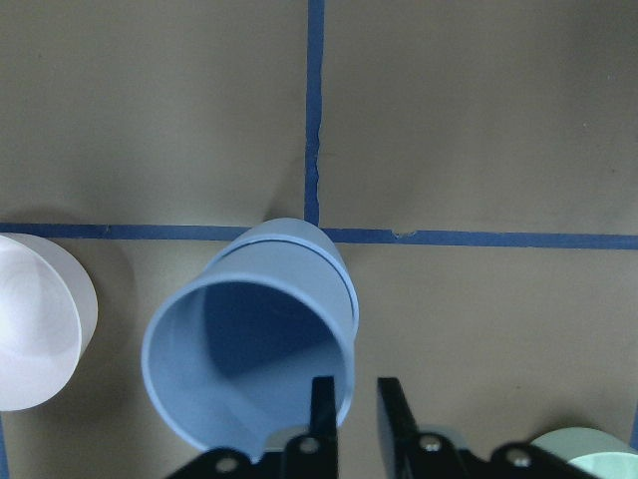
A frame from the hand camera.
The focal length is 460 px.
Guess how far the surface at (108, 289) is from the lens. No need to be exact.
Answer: 324mm.
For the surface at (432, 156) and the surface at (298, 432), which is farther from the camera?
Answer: The surface at (432, 156).
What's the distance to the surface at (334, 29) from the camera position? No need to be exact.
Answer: 284mm.
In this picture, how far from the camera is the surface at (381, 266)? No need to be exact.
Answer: 316mm.
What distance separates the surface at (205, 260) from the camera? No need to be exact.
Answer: 318mm.
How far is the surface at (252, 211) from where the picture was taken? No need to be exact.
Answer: 311mm.
